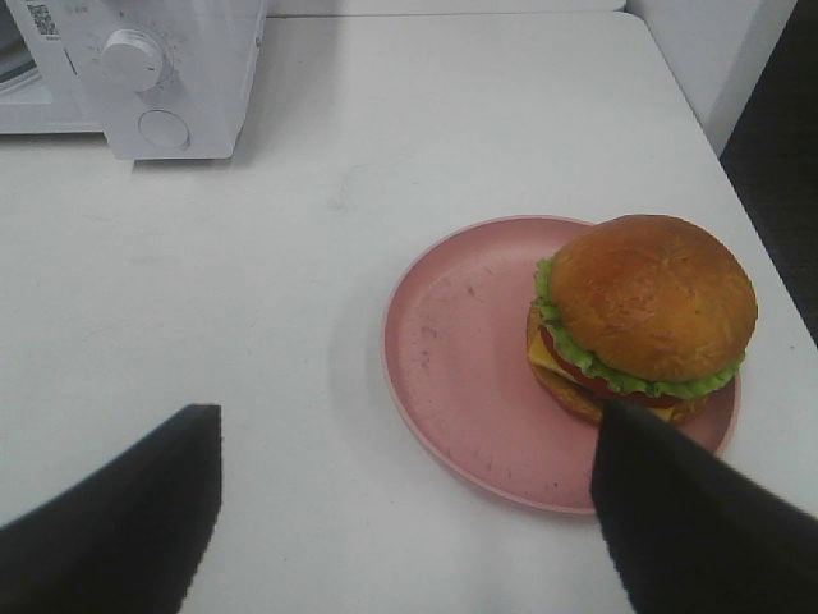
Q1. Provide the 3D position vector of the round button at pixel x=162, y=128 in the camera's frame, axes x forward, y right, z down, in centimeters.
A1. (48.7, -18.6, -11.6)

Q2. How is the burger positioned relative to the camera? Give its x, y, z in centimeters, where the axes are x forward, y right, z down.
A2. (30.9, 11.3, 1.5)

